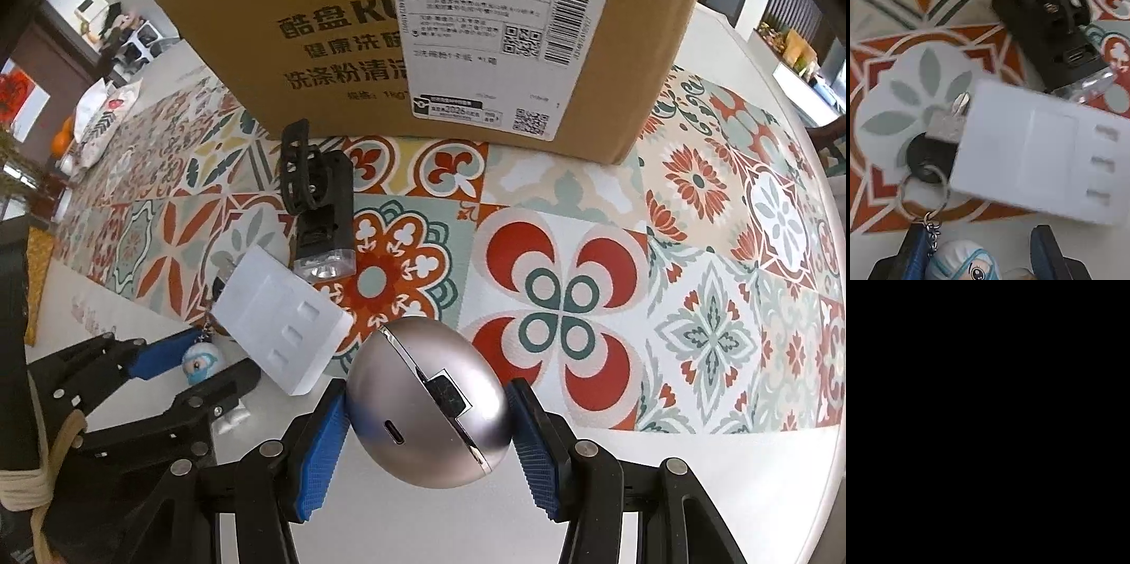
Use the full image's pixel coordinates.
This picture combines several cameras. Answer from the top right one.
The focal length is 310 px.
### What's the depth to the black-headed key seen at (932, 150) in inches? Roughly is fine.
5

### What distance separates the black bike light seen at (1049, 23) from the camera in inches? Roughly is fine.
5

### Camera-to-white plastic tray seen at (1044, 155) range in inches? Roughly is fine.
5

